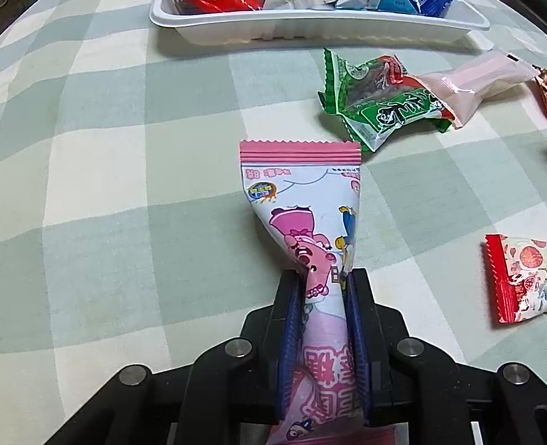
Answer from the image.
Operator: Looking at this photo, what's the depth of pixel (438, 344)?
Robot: Roughly 131mm.
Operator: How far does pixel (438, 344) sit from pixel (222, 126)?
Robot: Roughly 154mm.
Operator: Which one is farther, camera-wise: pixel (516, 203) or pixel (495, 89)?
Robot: pixel (495, 89)
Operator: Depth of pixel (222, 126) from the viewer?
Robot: About 185mm from the camera.
